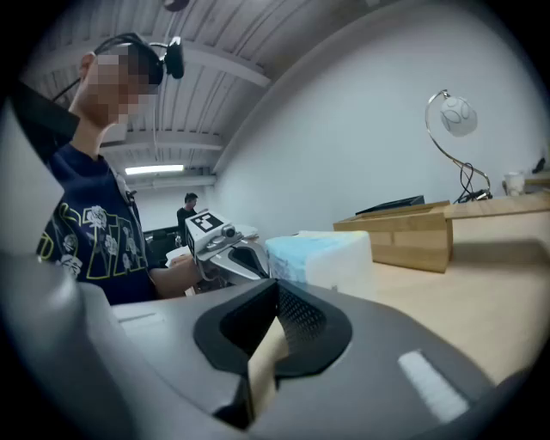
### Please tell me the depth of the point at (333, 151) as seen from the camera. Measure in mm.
The camera is 1198 mm from the point at (333, 151).

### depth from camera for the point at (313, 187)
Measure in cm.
The point at (313, 187) sits about 146.4 cm away.

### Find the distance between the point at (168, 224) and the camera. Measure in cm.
I'd estimate 334.9 cm.

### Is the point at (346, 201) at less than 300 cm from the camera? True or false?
true

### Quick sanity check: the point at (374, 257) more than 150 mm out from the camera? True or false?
true

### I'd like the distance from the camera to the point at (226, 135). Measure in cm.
Looks like 259.7 cm.

